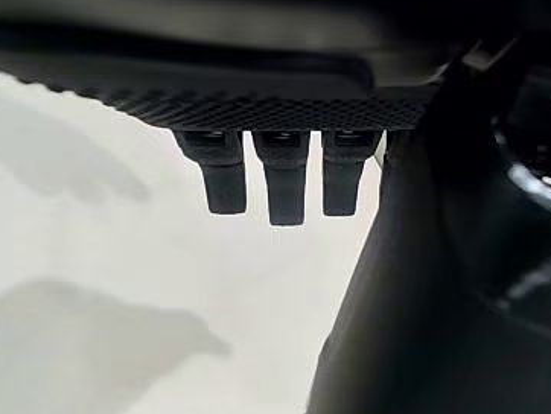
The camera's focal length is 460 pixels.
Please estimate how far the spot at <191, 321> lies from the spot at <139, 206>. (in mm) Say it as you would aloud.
seventy-eight millimetres
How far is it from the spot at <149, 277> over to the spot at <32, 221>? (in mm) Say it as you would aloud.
seventy millimetres
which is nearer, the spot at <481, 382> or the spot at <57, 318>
the spot at <481, 382>
